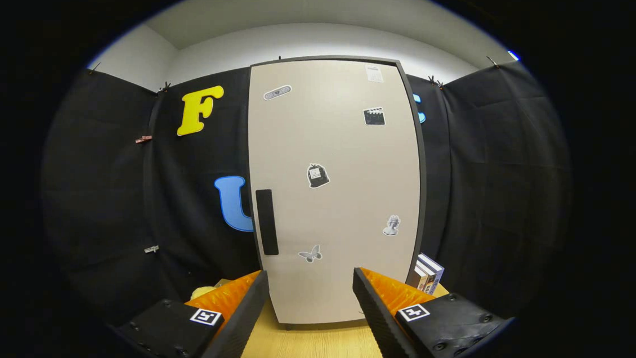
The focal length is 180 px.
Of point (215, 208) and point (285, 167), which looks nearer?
point (285, 167)

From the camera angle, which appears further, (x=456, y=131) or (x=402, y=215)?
(x=456, y=131)

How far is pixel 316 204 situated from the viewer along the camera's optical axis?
0.352 metres

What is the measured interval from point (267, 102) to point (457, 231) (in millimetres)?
1223

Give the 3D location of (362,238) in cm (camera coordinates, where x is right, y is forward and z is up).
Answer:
(9.5, 35.9, -14.0)

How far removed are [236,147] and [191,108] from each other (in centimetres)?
41.1

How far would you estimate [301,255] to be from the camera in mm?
356

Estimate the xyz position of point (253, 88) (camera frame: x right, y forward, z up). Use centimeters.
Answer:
(-13.5, 33.9, 22.9)

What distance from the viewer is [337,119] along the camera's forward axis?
0.349 metres

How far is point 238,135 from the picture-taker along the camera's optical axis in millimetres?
778

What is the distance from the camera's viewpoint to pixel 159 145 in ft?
2.287

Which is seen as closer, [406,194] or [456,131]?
[406,194]

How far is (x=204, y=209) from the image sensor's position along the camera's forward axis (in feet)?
2.459

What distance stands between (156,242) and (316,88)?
109.3 centimetres

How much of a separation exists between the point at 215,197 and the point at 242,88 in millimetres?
645

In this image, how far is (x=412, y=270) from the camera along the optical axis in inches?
14.34

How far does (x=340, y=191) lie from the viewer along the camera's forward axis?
0.353 meters

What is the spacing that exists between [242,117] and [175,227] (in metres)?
0.722

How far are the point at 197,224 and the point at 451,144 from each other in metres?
1.523

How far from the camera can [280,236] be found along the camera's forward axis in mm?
353

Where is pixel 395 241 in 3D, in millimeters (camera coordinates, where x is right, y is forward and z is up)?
(174, 361, -155)
